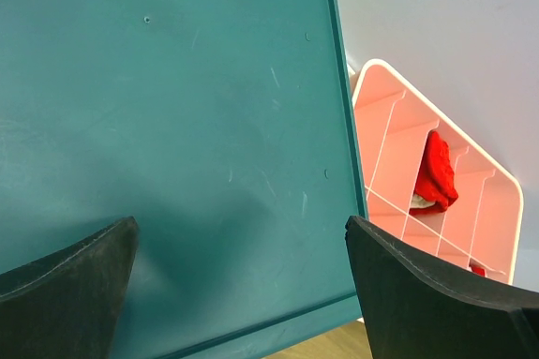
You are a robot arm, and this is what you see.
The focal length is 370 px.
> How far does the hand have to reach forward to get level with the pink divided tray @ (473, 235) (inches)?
5.6
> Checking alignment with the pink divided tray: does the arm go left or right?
right
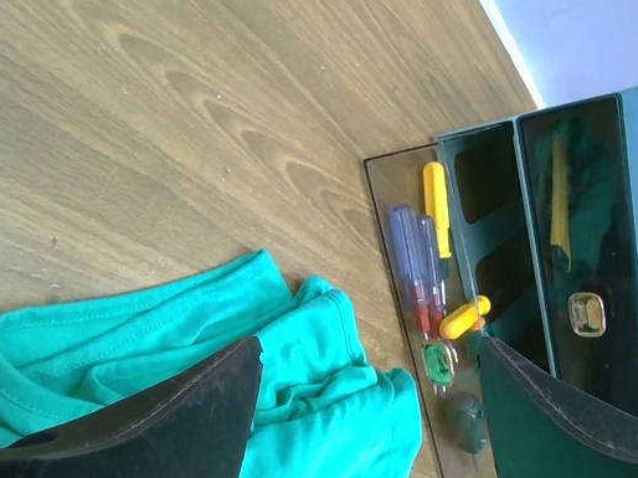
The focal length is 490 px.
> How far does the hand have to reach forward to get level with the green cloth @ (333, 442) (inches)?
1.0
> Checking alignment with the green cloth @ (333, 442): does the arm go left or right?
left
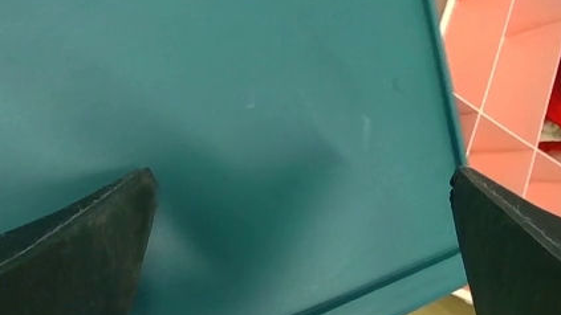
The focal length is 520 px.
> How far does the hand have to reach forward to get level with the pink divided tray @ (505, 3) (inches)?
8.6
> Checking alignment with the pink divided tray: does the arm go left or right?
right
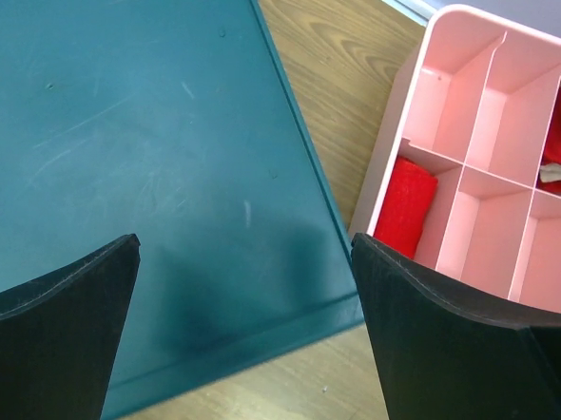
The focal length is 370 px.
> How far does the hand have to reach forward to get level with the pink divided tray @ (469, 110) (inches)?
6.7
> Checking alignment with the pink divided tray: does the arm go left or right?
right
